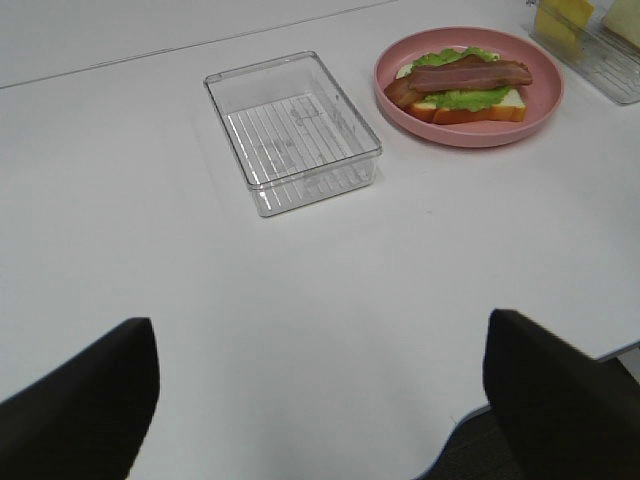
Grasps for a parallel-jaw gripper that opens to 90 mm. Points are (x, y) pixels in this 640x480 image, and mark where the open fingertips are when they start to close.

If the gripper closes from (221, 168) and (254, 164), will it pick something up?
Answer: Yes

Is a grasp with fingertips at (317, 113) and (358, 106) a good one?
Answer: Yes

